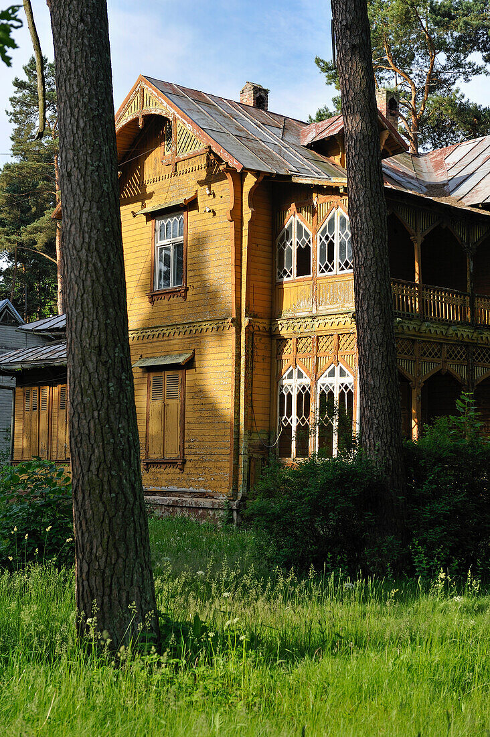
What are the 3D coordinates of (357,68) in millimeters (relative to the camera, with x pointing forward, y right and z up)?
(10297, 1432, 3835)

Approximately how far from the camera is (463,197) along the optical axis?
19.7m

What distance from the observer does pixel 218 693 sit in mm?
4441

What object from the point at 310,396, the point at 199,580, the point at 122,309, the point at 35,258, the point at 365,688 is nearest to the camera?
the point at 365,688

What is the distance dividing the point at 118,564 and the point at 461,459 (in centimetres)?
601

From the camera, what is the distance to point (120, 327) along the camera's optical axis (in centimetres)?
553

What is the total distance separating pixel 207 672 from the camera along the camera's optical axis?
4.60 metres

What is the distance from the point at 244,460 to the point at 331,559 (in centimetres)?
744

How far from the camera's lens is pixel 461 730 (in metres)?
4.18

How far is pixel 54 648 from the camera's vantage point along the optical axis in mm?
5262

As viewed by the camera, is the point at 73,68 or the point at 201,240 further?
the point at 201,240

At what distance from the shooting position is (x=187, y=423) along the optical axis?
17.9 meters

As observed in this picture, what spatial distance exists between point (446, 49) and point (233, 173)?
19841 millimetres

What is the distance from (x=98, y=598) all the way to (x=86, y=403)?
128 centimetres

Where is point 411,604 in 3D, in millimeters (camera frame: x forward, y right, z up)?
(7227, 1491, -2115)

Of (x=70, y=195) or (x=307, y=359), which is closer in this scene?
(x=70, y=195)

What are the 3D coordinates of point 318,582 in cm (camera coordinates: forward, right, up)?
(872, 80, -231)

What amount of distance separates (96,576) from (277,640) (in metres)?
1.35

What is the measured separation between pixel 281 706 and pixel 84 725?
1.10 m

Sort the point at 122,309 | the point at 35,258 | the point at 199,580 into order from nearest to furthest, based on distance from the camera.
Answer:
the point at 122,309 < the point at 199,580 < the point at 35,258

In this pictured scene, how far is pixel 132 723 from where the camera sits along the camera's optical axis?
3967 mm

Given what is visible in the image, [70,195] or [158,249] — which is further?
[158,249]

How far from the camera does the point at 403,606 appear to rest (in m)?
7.10
